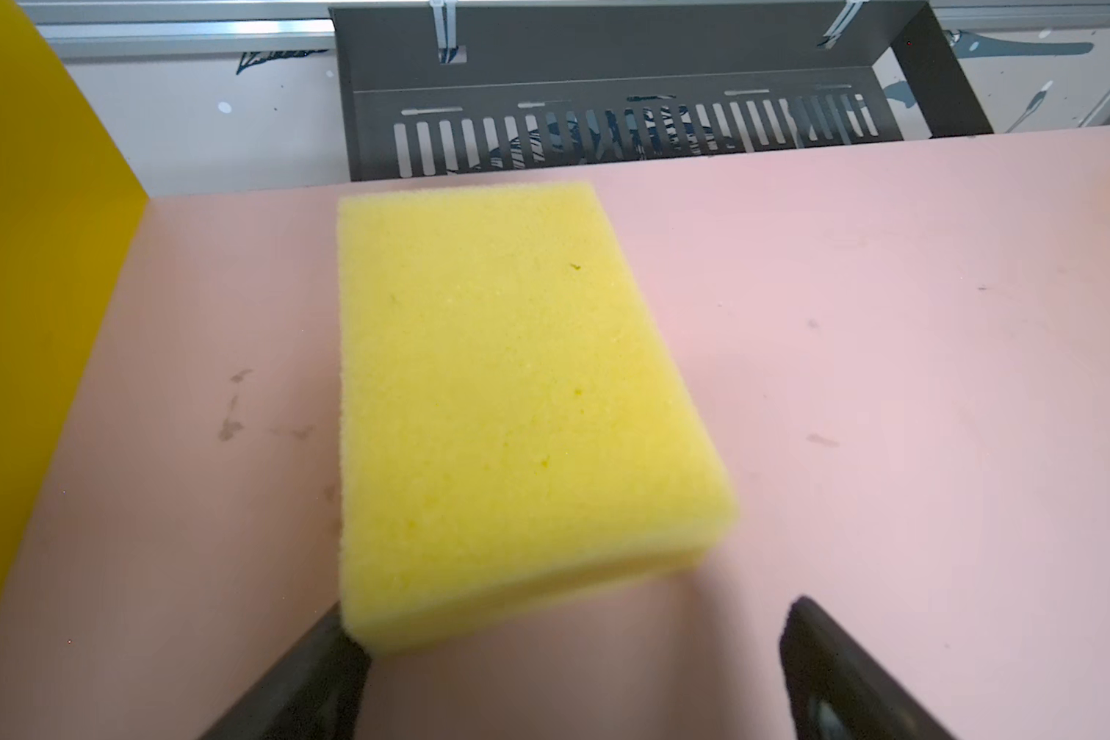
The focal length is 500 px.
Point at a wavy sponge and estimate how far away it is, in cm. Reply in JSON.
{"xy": [533, 474], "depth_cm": 9.2}
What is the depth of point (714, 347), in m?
0.152
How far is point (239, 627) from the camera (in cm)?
9.8
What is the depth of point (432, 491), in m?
0.089
